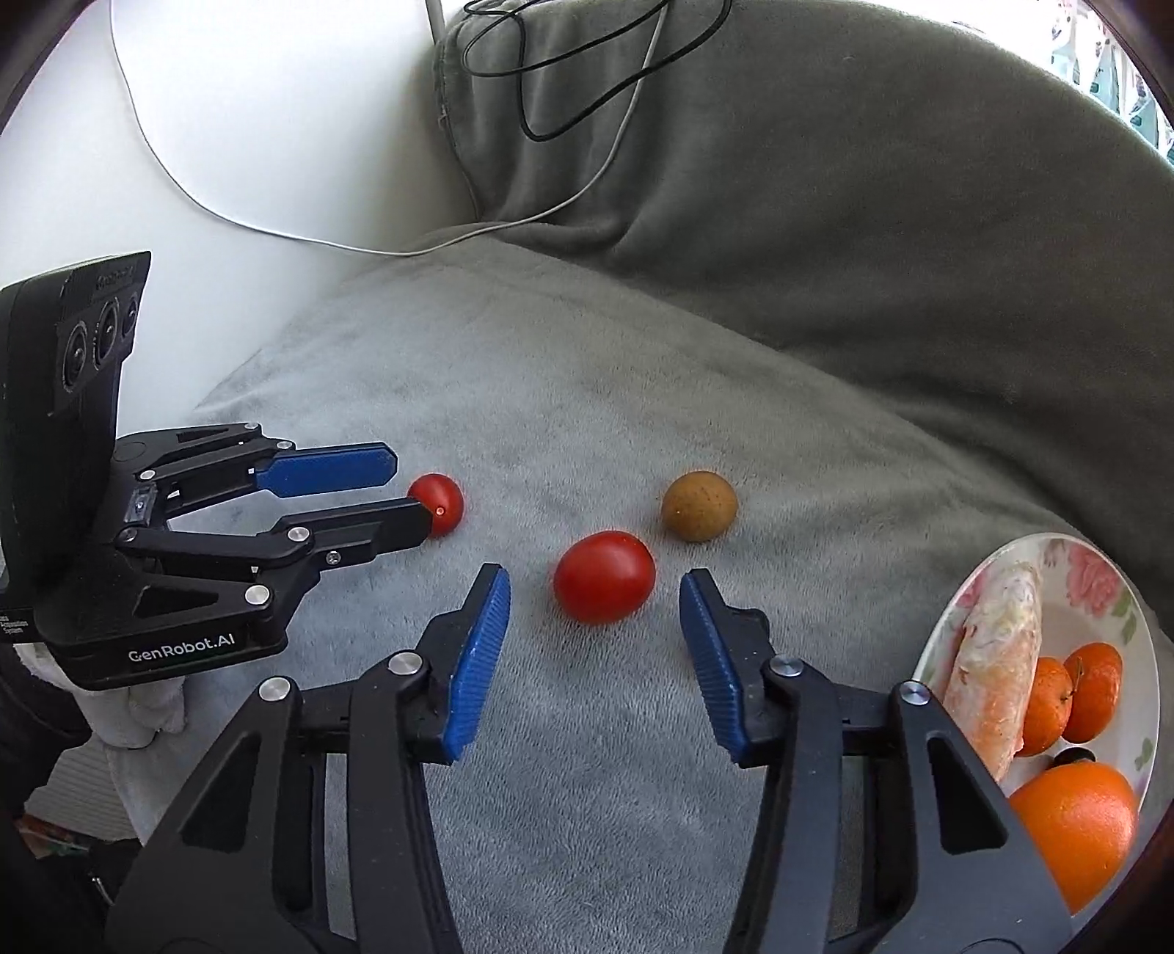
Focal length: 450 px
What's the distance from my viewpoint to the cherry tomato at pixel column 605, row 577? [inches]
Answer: Maybe 5.4 inches.
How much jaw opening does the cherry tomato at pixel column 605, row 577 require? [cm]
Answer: I'd estimate 3.3 centimetres.
